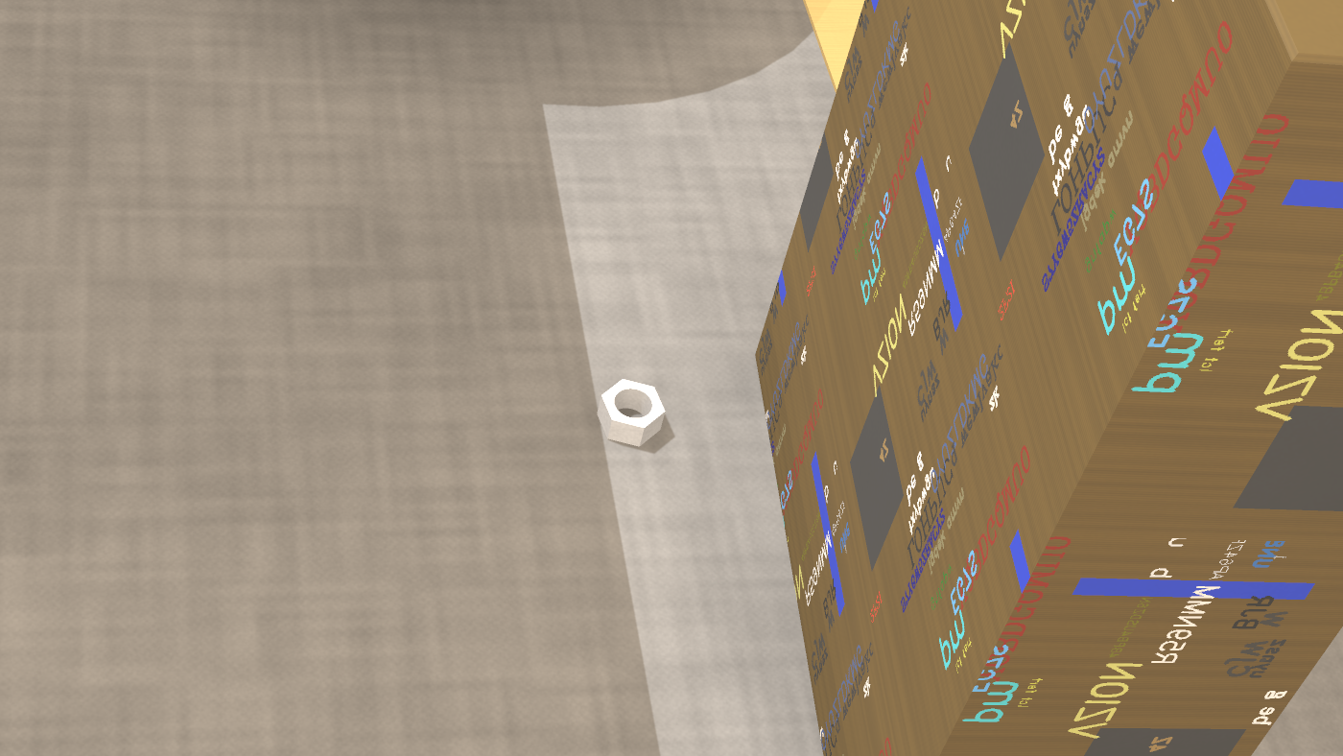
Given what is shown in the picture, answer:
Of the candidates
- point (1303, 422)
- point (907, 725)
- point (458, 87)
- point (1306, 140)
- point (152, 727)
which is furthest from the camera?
point (458, 87)

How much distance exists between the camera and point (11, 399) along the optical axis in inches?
18.21

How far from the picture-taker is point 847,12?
60.2 cm

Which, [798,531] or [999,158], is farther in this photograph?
[798,531]

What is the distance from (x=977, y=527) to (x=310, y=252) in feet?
0.689

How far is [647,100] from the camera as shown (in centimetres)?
56.4

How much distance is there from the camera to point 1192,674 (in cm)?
35.7

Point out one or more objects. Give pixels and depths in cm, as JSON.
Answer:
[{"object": "nut", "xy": [635, 401], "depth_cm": 49.0}]

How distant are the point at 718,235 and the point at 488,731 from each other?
15.7 centimetres

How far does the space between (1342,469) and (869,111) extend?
139 millimetres

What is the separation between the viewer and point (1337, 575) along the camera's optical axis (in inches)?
13.34

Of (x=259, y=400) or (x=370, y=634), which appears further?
(x=259, y=400)

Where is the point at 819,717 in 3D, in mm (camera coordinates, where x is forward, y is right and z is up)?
(442, 30, -69)

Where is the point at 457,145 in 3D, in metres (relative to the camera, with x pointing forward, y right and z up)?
(0.540, -0.054, 0.058)

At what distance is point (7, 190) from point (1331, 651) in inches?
12.59

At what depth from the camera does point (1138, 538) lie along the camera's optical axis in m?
0.326

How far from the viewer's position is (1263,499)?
321 millimetres

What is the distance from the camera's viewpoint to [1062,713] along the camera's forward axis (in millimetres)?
362
